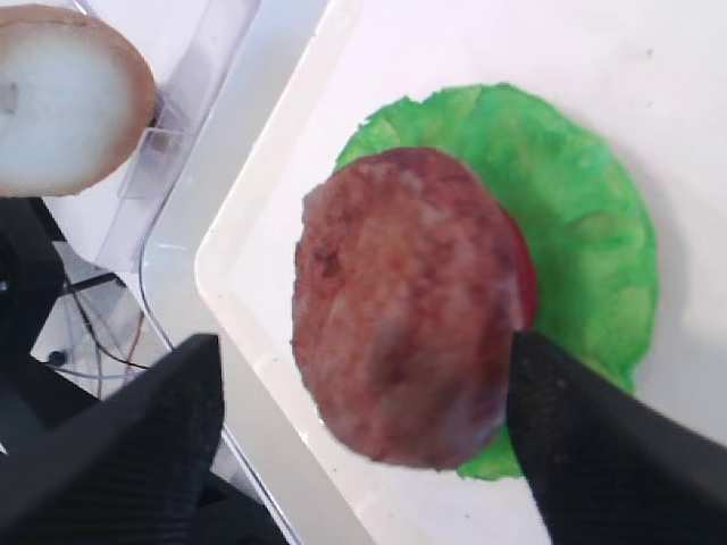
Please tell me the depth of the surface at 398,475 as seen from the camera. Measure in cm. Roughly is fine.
Approximately 22 cm.
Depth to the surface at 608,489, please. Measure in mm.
78 mm.
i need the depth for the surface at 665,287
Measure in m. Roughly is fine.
That's 0.16 m.
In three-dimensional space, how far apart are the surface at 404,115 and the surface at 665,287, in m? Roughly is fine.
It's about 0.09 m.
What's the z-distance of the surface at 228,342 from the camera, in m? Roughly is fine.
Depth: 0.27 m.
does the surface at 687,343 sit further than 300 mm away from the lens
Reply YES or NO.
NO.
